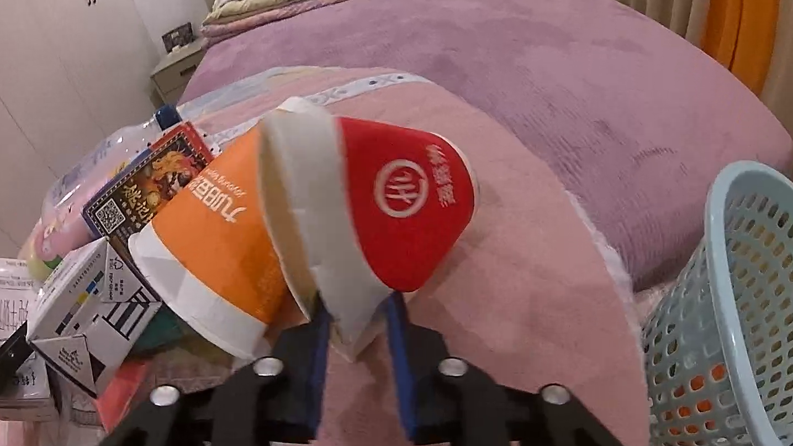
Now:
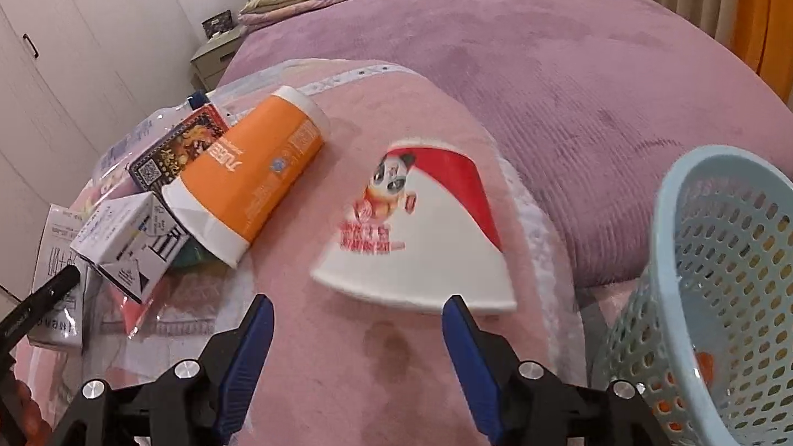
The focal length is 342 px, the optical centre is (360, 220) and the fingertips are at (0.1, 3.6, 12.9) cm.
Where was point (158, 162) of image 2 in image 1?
[120, 203]
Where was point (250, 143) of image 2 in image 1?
[252, 176]
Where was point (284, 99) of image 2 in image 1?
[296, 114]
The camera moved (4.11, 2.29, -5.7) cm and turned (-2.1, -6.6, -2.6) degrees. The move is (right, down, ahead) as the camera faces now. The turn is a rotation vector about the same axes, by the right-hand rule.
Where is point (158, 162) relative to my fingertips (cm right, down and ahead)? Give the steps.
Same point in image 1: (120, 203)
Lens distortion: too large to triangulate
Estimated depth ≈ 23.7 cm
Right of the camera ≈ -16.3 cm
Down from the camera ≈ -4.6 cm
Offset = (right, down, depth) - fingertips = (-16.3, -4.6, 23.7) - (0.1, 3.6, 12.9) = (-16.4, -8.2, 10.8) cm
Would the fingertips close on that exact spot? no
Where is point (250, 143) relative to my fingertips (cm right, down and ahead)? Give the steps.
Same point in image 1: (252, 176)
Lens distortion: too large to triangulate
Estimated depth ≈ 20.6 cm
Right of the camera ≈ -7.0 cm
Down from the camera ≈ -4.9 cm
Offset = (right, down, depth) - fingertips = (-7.0, -4.9, 20.6) - (0.1, 3.6, 12.9) = (-7.1, -8.5, 7.7) cm
Would the fingertips close on that exact spot? no
